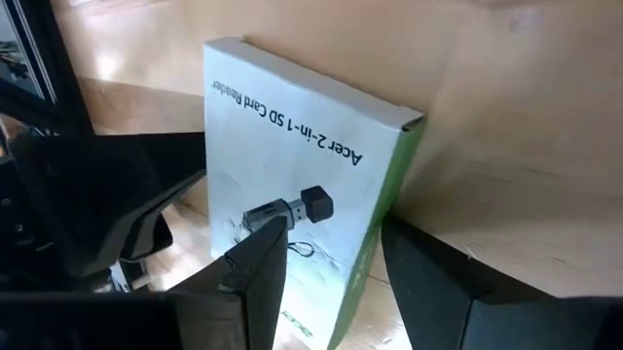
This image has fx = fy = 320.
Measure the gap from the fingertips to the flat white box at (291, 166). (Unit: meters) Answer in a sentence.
The flat white box at (291, 166) is located 0.031 m from the end effector's fingertips.
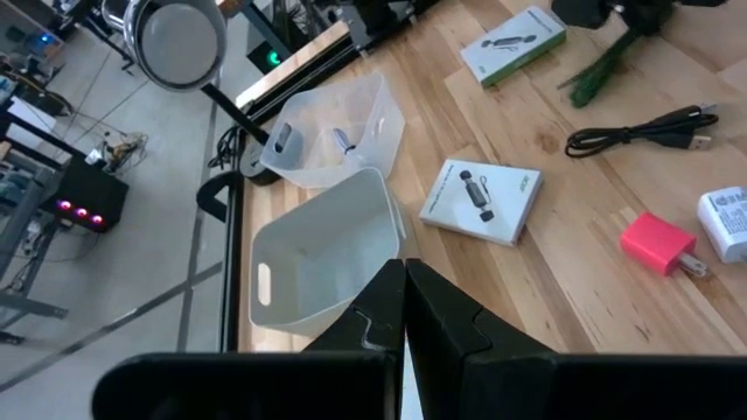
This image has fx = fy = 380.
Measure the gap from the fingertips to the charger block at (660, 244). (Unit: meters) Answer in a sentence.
The charger block at (660, 244) is located 0.276 m from the end effector's fingertips.
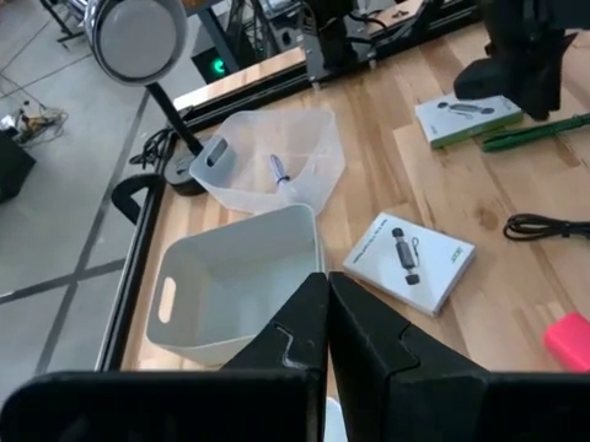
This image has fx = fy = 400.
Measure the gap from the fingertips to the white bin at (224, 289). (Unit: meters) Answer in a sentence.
The white bin at (224, 289) is located 0.424 m from the end effector's fingertips.
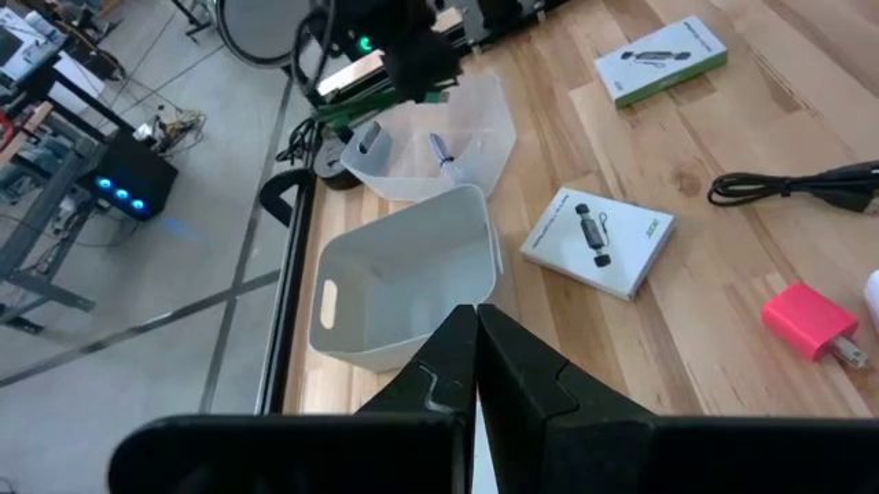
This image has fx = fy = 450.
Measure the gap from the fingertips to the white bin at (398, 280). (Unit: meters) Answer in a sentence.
The white bin at (398, 280) is located 0.413 m from the end effector's fingertips.
